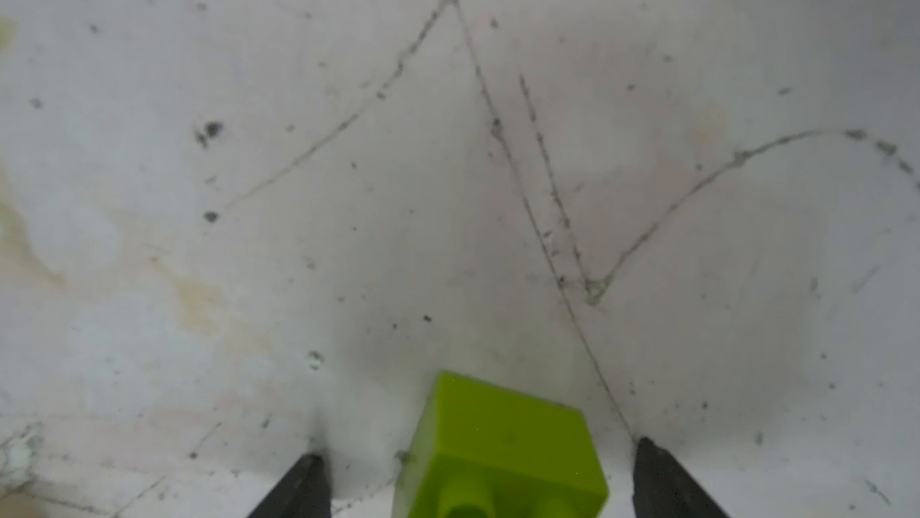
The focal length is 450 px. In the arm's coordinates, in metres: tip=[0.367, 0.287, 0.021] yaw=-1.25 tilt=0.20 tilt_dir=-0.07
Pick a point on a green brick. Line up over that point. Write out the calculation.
Green brick: at (495, 496)
Spot straight below the gripper: (481, 482)
Offset right in the image ≈ 0.001 m
Offset up in the image ≈ 0.013 m, ignoring height (the point only appears below the landing spot because of the viewpoint)
Image right, in the arm's axes = (cos(yaw), sin(yaw)) = (cos(-1.25), sin(-1.25)) = (0.315, -0.949)
Image up, in the arm's axes = (-sin(yaw), cos(yaw)) = (0.949, 0.315)
Move = offset right * image right + offset up * image up = 0.001 * (0.315, -0.949) + 0.013 * (0.949, 0.315) = (0.013, 0.003) m
Target = tip + move = (0.367, 0.287) + (0.013, 0.003) = (0.380, 0.290) m
Distance to move = sqrt(0.013^2 + 0.003^2) = 0.013 m
Lined up before the move (within 0.02 m)? 0.013 < 0.02, so yes
